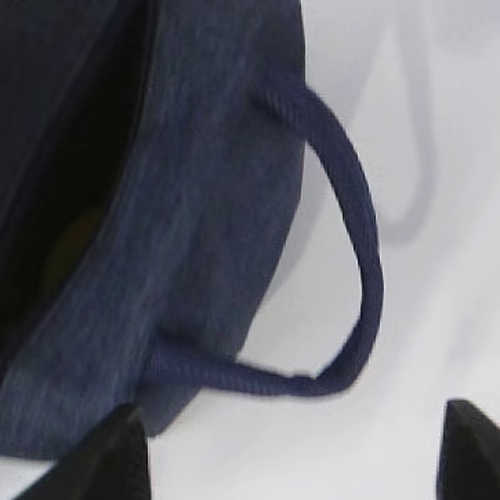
[request] Tell me which way, left or right, the TCP should go for the bag seen at (78,169).
[reply] left
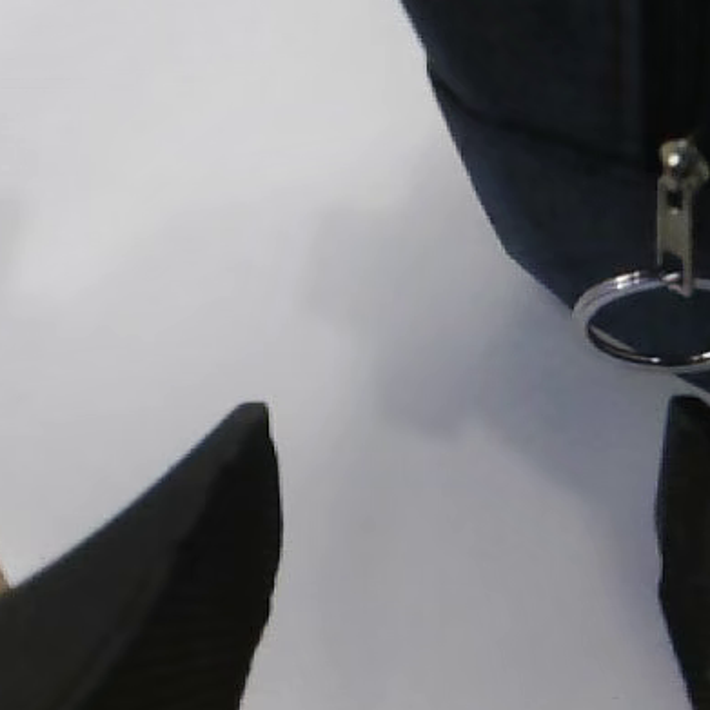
[request] Tell me which way, left or right, the TCP should go for the zipper slider seen at (687,171).
[reply] right
